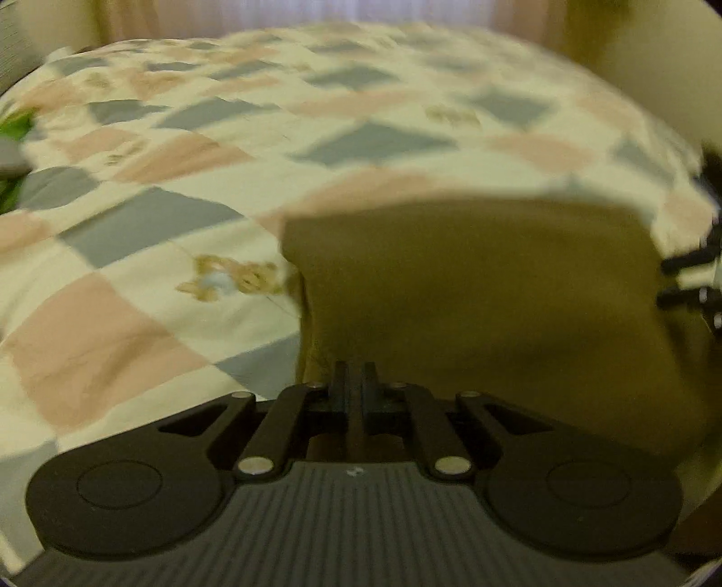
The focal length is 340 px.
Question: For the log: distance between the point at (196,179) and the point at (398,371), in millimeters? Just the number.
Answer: 282

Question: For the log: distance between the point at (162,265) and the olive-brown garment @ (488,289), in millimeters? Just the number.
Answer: 223

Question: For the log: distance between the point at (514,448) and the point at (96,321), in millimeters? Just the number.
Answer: 254

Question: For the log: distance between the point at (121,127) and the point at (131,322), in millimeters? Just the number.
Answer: 450

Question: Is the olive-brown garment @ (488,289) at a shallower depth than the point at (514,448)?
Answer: No

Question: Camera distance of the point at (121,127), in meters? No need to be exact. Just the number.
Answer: 0.42

